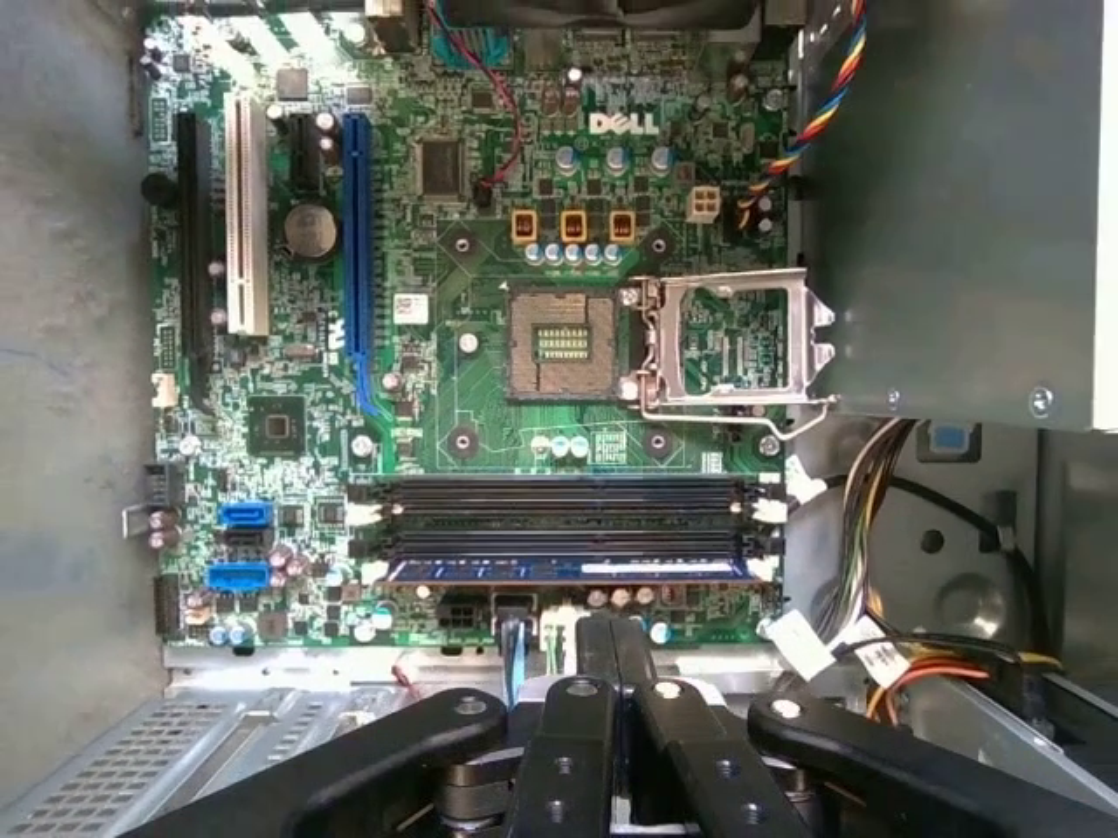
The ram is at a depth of 253mm.
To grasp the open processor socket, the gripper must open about 40mm.
